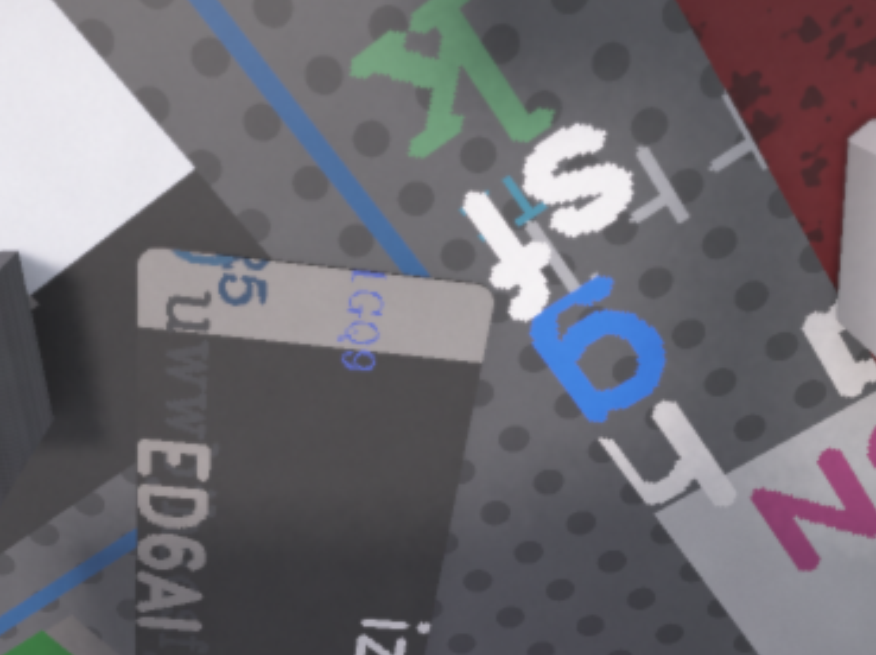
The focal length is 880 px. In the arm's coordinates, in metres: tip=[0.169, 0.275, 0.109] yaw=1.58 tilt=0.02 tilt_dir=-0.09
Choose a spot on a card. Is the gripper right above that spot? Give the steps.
Card: at (297, 463)
Where the gripper would land: (302, 522)
Offset right in the picture ≈ -0.001 m
Offset up in the picture ≈ 0.012 m
Picture right, in the arm's axes = (cos(yaw), sin(yaw)) = (cos(1.58), sin(1.58)) = (-0.009, 1.000)
Picture up, in the arm's axes = (-sin(yaw), cos(yaw)) = (-1.000, -0.009)
Move = offset right · picture right + offset up · picture up = -0.001 · (-0.009, 1.000) + 0.012 · (-1.000, -0.009) = (-0.012, -0.001) m
New position = tip + move = (0.169, 0.275) + (-0.012, -0.001) = (0.157, 0.274) m
Length of the move = √((-0.012)² + (-0.001)²) = 0.012 m
Lined up (within 0.02 m)? 0.012 < 0.02, so yes
